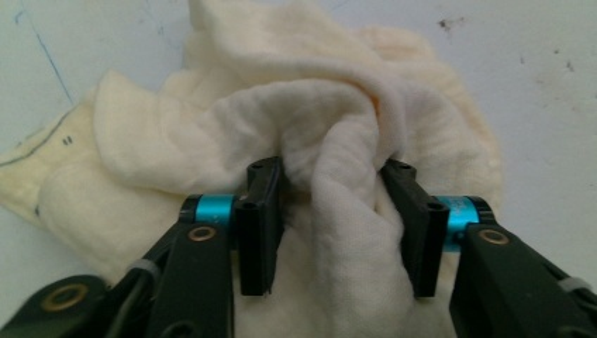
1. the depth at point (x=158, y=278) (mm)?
63 mm
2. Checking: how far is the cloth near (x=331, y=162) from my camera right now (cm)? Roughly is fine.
9 cm
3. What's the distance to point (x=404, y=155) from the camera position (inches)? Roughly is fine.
4 in
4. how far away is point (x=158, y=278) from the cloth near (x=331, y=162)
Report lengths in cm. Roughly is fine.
5 cm
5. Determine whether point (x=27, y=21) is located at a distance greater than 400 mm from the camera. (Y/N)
N
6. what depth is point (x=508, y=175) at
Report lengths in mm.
123 mm
